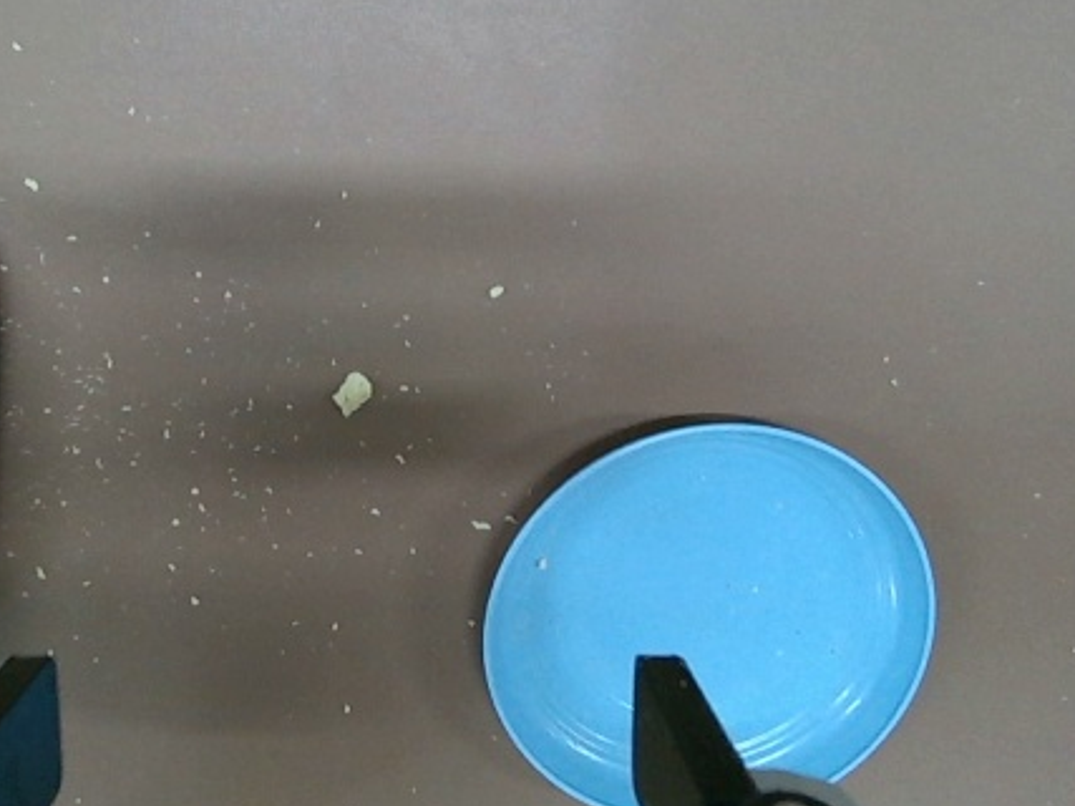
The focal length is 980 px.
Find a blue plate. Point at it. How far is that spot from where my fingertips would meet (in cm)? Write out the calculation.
Where the fingertips would meet: pixel (350, 676), depth ≈ 16.4 cm
Blue plate: pixel (736, 547), depth ≈ 43.4 cm
Ahead = object depth - fingertip depth = 43.4 - 16.4 = 27.0 cm
Right of the fingertips ≈ 15.5 cm
Down from the fingertips ≈ 4.5 cm
Straight-line distance = √(ahead² + right² + down²) = √(27.0² + 15.5² + 4.5²) = 31.5 cm
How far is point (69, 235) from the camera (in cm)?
40.2
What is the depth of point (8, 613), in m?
0.443
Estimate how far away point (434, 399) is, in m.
0.422
